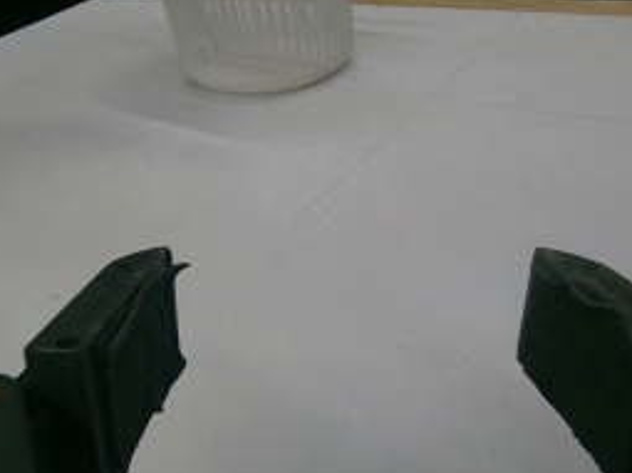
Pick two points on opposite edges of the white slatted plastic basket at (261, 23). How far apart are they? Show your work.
Actual span ~ 11.5 cm
Opposite edges: (174, 33), (350, 33)
Span in the image = 350 - 174 = 176 px
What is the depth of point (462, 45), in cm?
36.3
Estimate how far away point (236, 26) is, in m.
0.31
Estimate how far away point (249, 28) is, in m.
0.31
